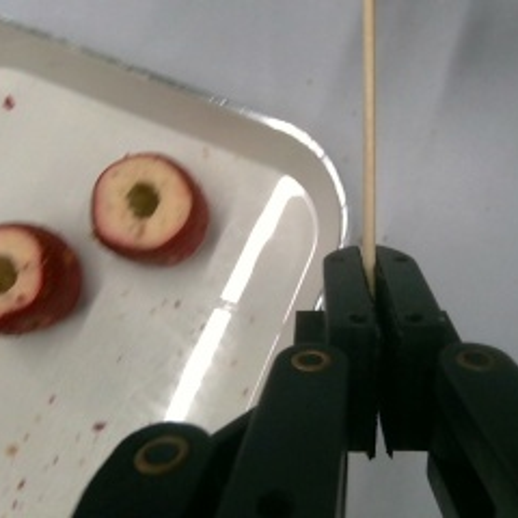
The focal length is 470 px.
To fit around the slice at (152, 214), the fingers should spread 29 millimeters.
